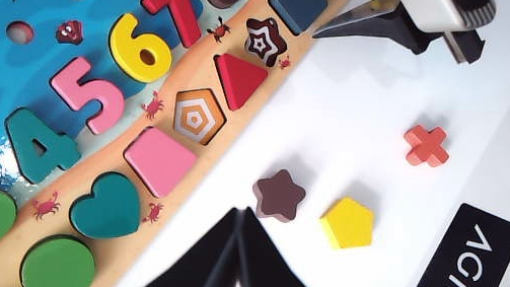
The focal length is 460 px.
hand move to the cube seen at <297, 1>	Right 1.9 centimetres; up 2.9 centimetres; forward 22.8 centimetres.
